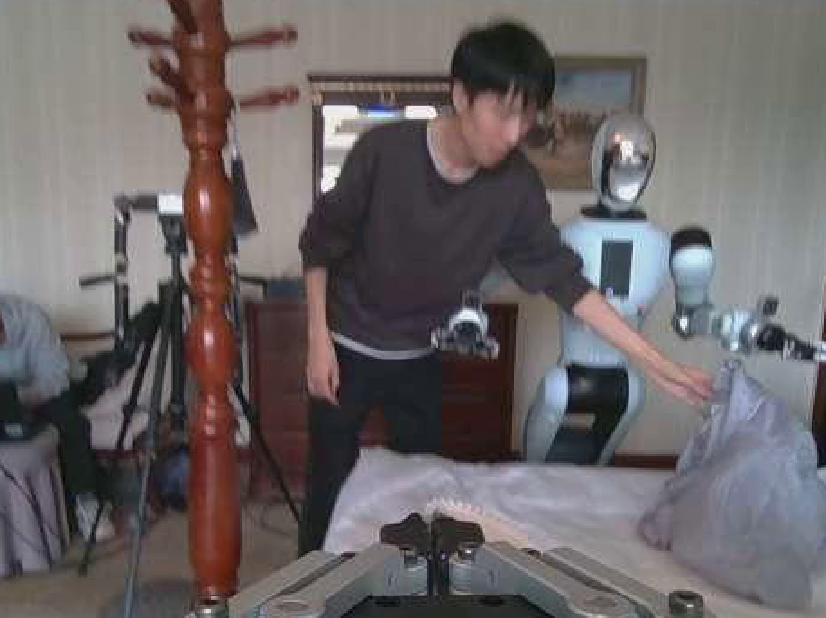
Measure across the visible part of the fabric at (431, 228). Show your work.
True size ≈ 57.5 cm
Endpoints: (304, 261), (545, 199)
Size in pixels = √((545 - 304)² + (261 - 199)²) = 249 px
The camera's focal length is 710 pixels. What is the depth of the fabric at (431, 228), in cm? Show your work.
Depth = focal length · true size / size in pixels = 710 · 57.5 / 249 = 164.0 cm
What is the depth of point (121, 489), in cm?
289.8
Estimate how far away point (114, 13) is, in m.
3.317
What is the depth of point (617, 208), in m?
1.735
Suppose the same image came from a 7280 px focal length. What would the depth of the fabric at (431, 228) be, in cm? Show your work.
Depth = focal length · true size / size in pixels = 7280 · 57.5 / 249 = 1681.1 cm
